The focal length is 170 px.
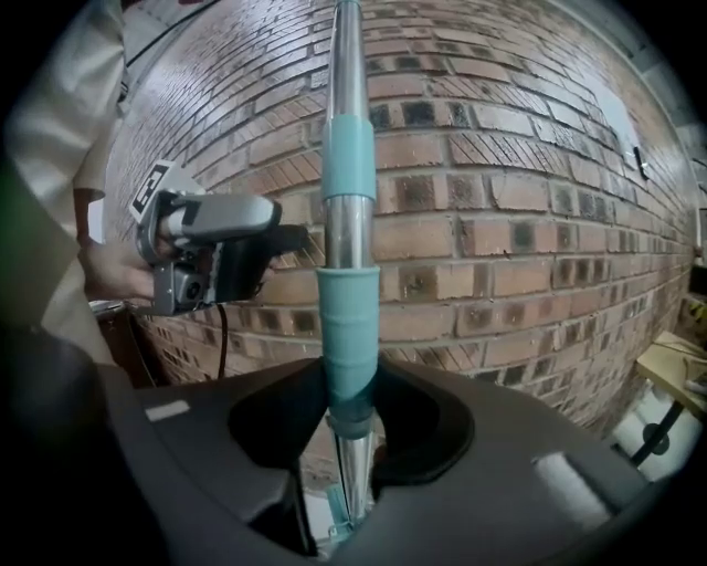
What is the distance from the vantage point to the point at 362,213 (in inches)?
2.95

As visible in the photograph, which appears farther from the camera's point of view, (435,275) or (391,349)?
(391,349)

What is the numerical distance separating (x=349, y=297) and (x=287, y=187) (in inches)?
9.26

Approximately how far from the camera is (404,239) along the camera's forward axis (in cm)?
20.8

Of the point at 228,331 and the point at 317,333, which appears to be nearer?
the point at 317,333

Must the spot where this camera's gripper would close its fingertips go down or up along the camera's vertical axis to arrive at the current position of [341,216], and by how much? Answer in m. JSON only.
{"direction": "up", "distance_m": 0.081}

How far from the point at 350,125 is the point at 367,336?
11.0 centimetres

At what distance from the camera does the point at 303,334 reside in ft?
0.877

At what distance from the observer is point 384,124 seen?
0.602ft

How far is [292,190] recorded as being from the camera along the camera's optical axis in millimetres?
228

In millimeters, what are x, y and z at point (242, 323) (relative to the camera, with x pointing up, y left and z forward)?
(-93, 228, 296)

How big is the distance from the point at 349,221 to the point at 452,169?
20.4cm

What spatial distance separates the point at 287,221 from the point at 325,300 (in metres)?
0.204

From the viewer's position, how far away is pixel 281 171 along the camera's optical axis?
226mm

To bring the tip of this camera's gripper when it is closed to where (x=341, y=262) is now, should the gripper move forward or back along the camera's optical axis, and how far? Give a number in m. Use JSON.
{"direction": "back", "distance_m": 0.031}

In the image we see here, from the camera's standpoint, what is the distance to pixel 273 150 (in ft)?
0.730

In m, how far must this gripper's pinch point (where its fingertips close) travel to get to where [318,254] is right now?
0.163

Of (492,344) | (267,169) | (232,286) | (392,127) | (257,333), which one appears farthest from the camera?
(257,333)

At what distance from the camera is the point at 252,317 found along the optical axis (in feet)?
0.942

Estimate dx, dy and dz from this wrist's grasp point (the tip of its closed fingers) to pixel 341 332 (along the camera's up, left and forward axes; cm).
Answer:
(2.6, -0.1, -2.7)

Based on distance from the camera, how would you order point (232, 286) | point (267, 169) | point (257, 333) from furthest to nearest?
1. point (257, 333)
2. point (267, 169)
3. point (232, 286)

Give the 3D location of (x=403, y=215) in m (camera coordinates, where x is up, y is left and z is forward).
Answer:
(0.081, -0.064, 0.203)

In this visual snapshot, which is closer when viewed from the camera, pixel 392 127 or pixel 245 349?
pixel 392 127

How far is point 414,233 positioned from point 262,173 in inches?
10.39

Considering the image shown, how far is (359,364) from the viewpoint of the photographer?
0.269 ft

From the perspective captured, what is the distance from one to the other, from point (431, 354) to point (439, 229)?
18.2cm

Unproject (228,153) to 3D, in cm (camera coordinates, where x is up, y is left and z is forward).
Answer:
(25.2, 25.5, 24.1)
